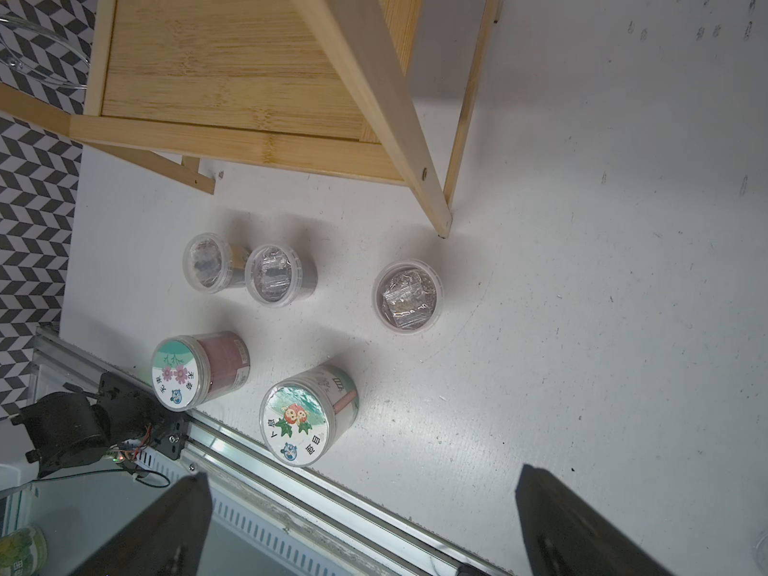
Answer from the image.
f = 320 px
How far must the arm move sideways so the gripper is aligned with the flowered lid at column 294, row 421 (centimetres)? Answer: 5.2 left
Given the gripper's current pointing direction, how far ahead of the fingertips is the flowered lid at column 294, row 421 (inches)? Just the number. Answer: 7.0
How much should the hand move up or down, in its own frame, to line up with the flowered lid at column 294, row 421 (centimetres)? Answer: 15.7 down
